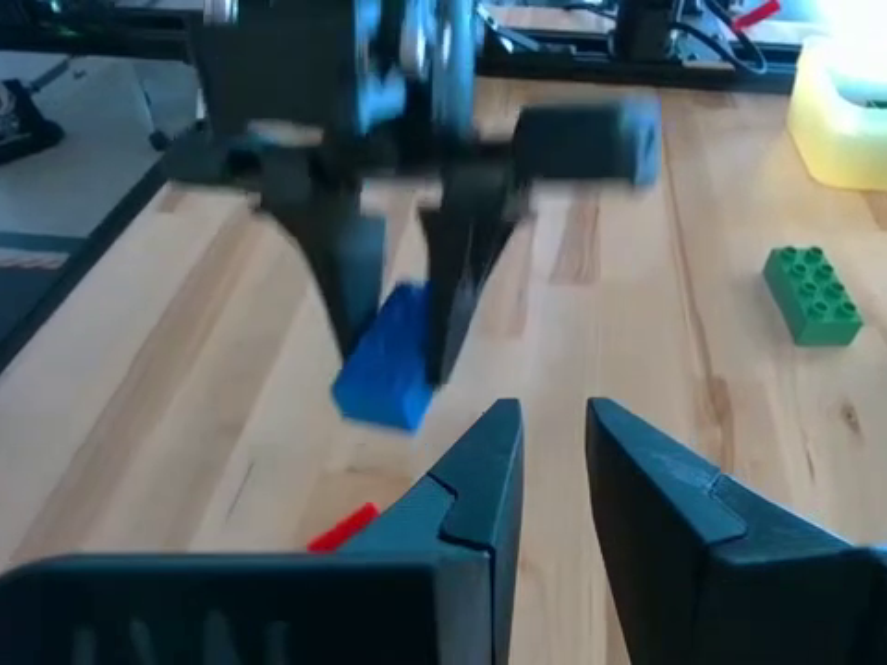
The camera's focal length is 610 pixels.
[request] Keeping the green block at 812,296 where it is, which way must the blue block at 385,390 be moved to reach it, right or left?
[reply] right
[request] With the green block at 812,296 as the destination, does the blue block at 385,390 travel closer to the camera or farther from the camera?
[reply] farther
